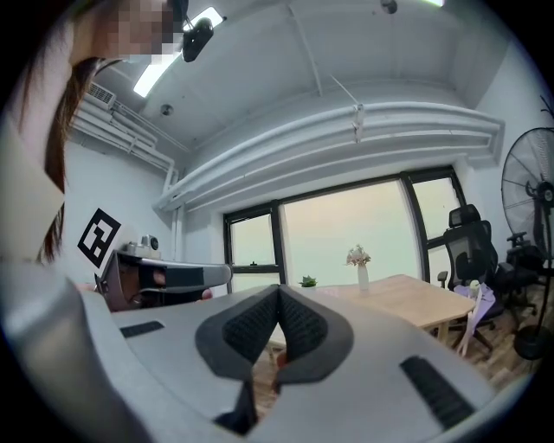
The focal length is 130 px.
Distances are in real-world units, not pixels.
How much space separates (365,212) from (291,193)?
951 mm

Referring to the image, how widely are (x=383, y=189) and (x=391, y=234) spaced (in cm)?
54.8

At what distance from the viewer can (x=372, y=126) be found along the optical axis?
34.09 inches

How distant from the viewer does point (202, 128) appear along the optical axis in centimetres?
194.1

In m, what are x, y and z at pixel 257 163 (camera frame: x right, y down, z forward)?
(-0.229, -0.600, 1.306)

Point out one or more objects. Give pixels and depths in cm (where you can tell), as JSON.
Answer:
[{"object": "wooden table", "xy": [415, 304]}, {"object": "flower vase", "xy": [361, 268], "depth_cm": 83.7}, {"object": "small potted plant", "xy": [308, 282], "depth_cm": 86.4}]

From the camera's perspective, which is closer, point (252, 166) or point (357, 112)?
point (357, 112)

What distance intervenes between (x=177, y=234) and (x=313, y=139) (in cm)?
238.0

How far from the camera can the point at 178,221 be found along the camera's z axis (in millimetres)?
1916

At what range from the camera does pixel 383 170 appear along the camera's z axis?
1.191 meters

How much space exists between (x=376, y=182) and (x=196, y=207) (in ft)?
9.114

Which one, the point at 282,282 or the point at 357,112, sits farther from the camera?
the point at 282,282

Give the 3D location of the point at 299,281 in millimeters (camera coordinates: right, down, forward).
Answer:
(263, 776, 1560)

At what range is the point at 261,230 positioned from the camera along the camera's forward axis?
1.863 m

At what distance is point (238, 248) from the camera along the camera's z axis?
6.525 ft

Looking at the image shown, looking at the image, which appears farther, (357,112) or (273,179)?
(273,179)

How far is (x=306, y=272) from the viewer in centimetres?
154.7

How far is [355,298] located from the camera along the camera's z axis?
0.696 meters
